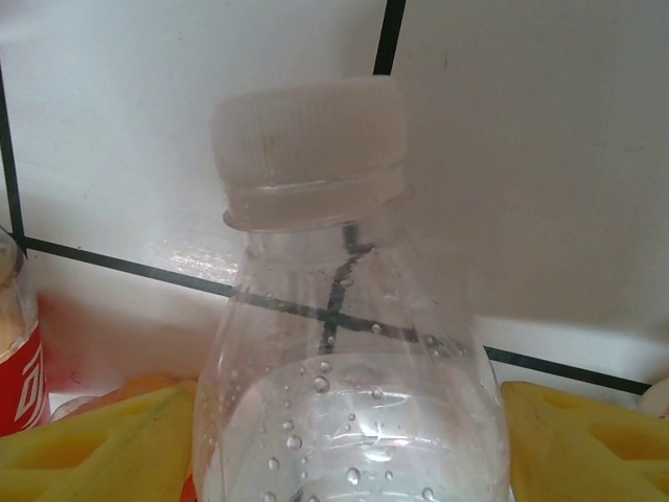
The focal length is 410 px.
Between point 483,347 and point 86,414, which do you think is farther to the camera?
point 483,347

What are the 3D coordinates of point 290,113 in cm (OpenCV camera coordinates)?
(-1.0, -3.2, 9.2)

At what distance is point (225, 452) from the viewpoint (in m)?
0.082

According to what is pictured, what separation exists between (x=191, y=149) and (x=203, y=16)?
0.102 feet

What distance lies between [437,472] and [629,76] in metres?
0.090

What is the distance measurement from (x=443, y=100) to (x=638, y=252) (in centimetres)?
6.0

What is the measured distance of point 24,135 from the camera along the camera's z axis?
113mm

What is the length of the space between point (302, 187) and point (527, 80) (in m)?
0.054

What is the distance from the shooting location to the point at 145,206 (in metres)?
0.115

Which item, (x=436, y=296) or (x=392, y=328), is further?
(x=436, y=296)

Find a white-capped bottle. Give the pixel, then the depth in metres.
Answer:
(314, 146), 0.092 metres

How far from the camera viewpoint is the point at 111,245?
0.122 meters

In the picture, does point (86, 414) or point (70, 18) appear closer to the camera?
point (86, 414)

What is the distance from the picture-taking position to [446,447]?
0.079 meters

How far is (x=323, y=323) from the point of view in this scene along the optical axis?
0.288ft

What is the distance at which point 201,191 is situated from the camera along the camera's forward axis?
11.1 centimetres

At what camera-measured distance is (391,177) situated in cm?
9.9

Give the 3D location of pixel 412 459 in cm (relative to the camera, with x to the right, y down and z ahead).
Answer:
(1.5, 3.9, 7.8)
